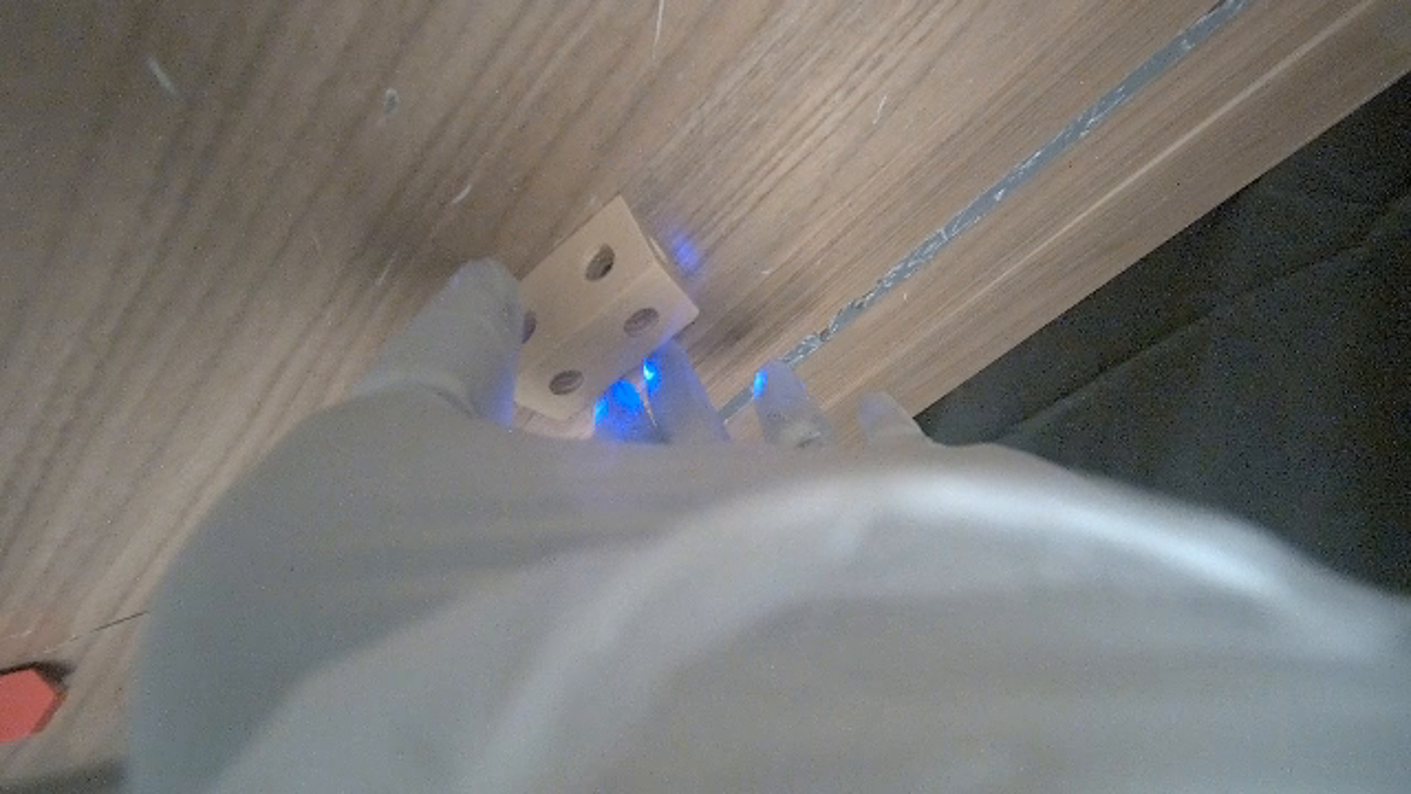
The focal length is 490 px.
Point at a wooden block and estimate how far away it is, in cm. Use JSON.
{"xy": [605, 298], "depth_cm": 13.7}
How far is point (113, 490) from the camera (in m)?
0.147
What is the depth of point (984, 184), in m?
0.226
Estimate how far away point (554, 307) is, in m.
0.145
